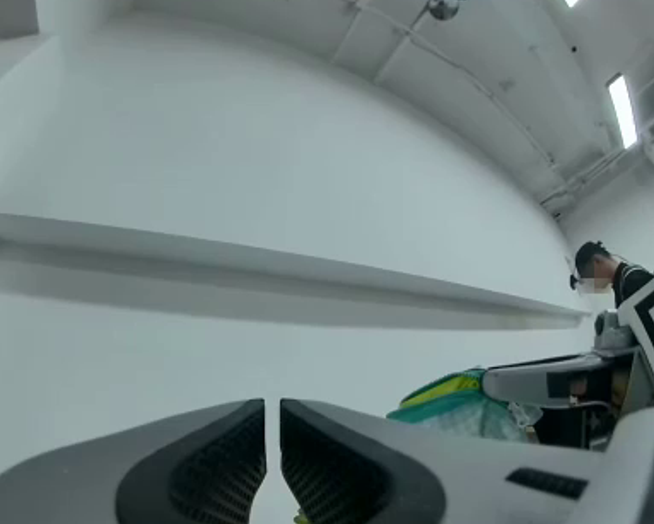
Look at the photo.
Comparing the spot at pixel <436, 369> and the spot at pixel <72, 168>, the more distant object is the spot at pixel <436, 369>.
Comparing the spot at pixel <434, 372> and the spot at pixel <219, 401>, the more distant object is the spot at pixel <434, 372>.
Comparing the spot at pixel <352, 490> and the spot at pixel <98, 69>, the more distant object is the spot at pixel <98, 69>.
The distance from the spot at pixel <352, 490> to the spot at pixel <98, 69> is 1353 mm.
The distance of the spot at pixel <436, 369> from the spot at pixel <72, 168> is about 1421 mm.
